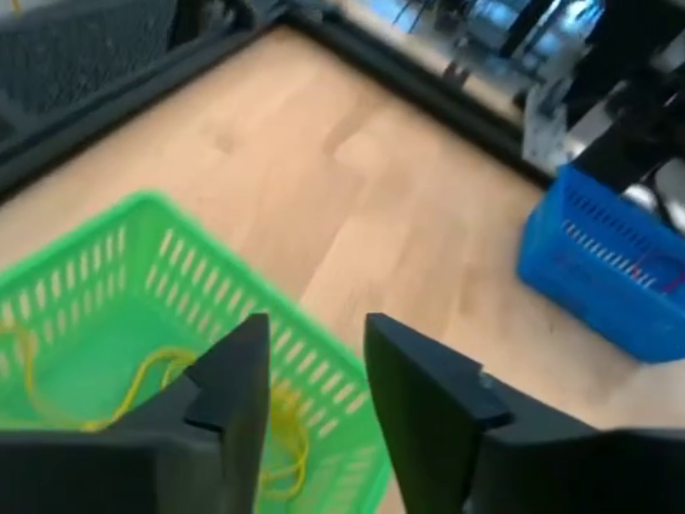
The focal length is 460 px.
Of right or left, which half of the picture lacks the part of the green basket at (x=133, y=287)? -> right
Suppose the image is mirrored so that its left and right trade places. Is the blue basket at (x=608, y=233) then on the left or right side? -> left
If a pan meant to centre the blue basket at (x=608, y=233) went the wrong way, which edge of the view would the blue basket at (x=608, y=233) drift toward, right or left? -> right
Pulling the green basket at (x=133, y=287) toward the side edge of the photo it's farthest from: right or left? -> right
